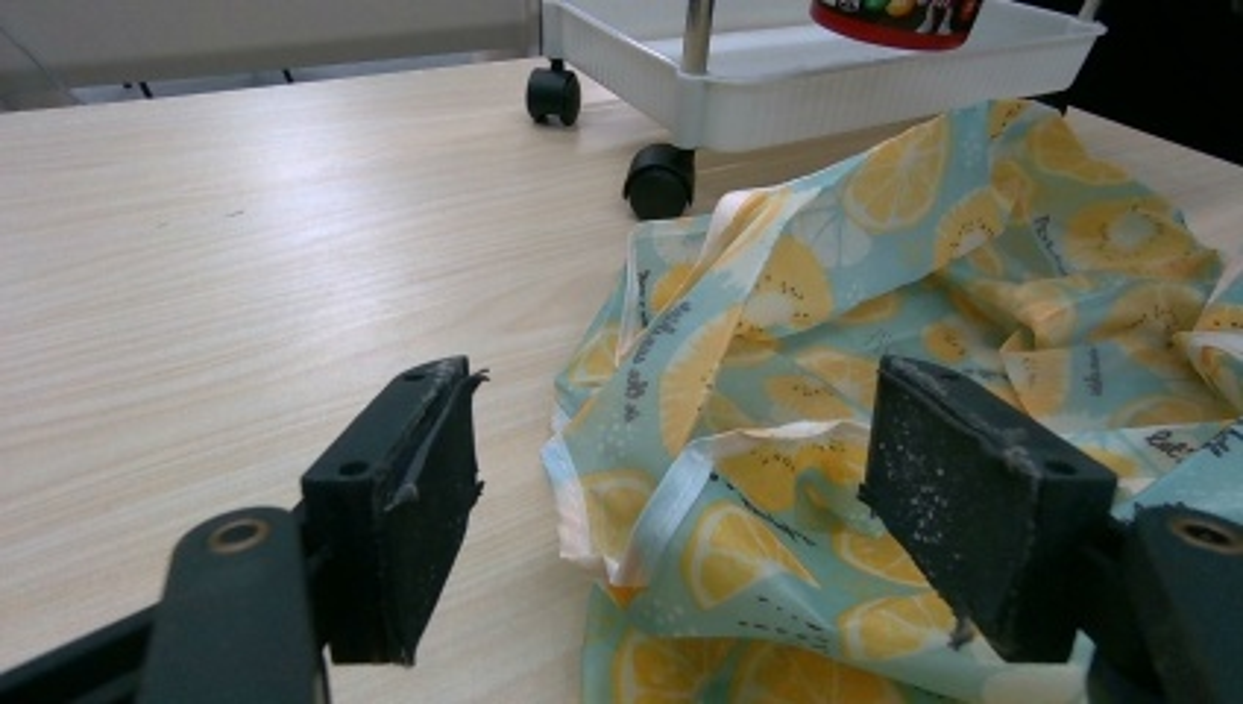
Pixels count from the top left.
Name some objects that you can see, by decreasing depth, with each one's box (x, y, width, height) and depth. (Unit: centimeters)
- white rolling cart: [525, 0, 580, 220]; 43.5 cm
- lemon print cloth: [542, 100, 701, 604]; 14.7 cm

